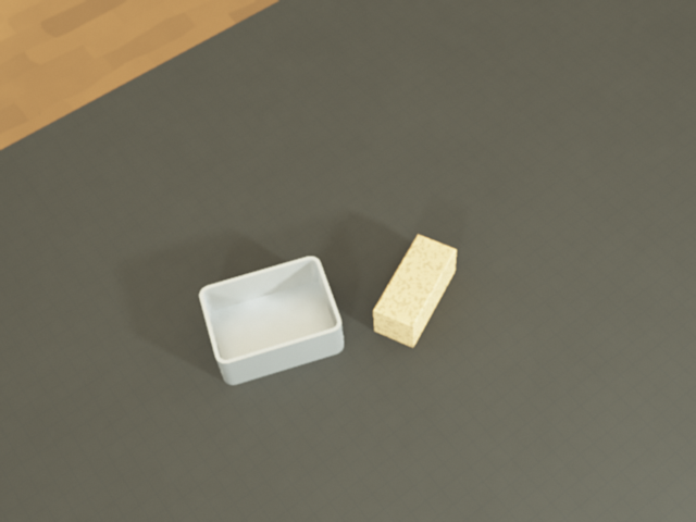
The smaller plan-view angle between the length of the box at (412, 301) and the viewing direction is 32°.
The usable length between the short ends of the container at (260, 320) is 63 mm.
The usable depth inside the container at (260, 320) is 23 mm.
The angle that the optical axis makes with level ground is 56°.
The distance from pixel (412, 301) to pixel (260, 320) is 86 mm.
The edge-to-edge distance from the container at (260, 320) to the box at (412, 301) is 18 mm.
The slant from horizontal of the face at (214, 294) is 90°.
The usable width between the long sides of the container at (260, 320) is 45 mm.
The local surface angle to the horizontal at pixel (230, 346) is 0°.
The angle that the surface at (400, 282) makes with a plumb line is 90°.
